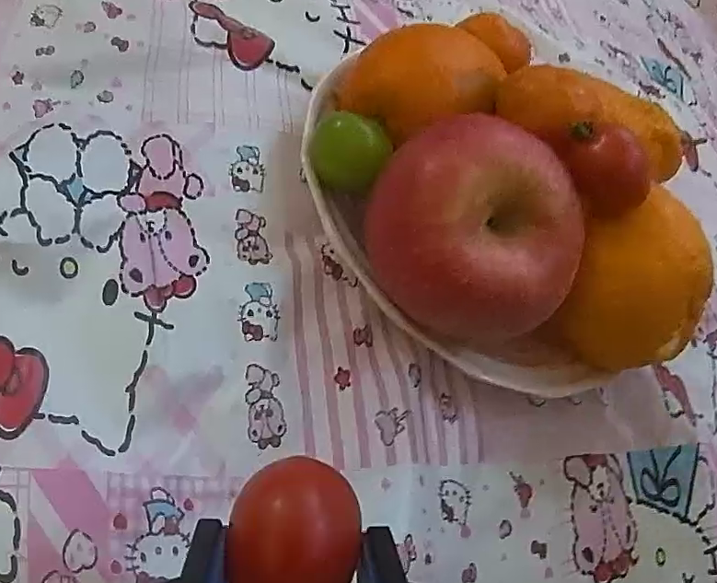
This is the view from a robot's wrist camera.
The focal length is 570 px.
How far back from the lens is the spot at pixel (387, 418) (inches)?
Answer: 8.3 in.
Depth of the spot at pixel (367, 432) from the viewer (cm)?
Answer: 20.5 cm.
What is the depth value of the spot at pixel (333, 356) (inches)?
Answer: 8.4 in.
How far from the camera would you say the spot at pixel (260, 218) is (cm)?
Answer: 23.2 cm.
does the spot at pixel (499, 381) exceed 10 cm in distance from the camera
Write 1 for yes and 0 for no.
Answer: 1
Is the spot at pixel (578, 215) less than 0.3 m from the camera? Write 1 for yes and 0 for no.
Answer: 1
